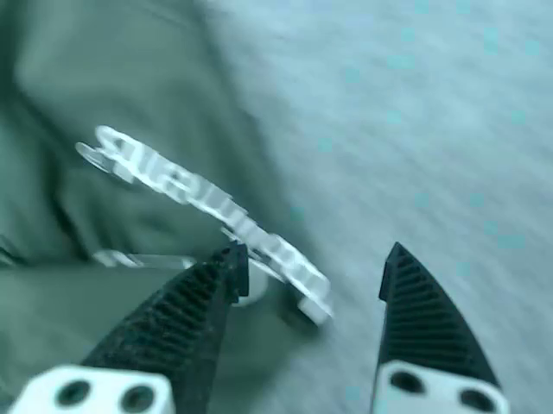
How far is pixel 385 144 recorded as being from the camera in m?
0.184

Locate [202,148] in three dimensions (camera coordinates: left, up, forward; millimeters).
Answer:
(32, 24, 178)

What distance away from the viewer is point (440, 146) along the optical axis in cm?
18.5

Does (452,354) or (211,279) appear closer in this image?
(452,354)

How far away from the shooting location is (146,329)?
0.091m

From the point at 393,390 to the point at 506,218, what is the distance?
0.154 metres

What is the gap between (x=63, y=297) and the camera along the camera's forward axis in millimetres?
183

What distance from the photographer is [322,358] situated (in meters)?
0.213

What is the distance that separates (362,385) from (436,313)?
0.463 ft

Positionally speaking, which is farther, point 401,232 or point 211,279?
point 401,232

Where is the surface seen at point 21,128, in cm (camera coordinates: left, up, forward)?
(11.2, 3.3, 17.5)

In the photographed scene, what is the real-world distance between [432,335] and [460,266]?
0.124 meters

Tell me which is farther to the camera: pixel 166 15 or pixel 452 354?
pixel 166 15

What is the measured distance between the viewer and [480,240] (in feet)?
0.645

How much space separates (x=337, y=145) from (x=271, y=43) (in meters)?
0.054

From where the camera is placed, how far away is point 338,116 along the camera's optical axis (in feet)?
0.594

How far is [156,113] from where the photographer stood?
17.3cm

